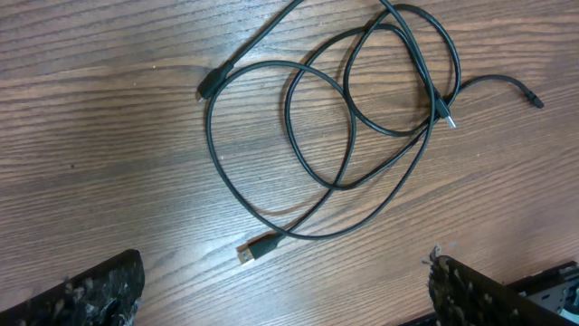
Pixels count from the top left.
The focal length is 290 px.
Of point x=355, y=119 and point x=310, y=288, which lies nearer to the camera?
Looks like point x=355, y=119.
Which of point x=27, y=73 and point x=507, y=162 is at the front, depth-wise?
It's point x=27, y=73.
Distance of point x=157, y=152 from the lens?
It's 24.0 centimetres away.
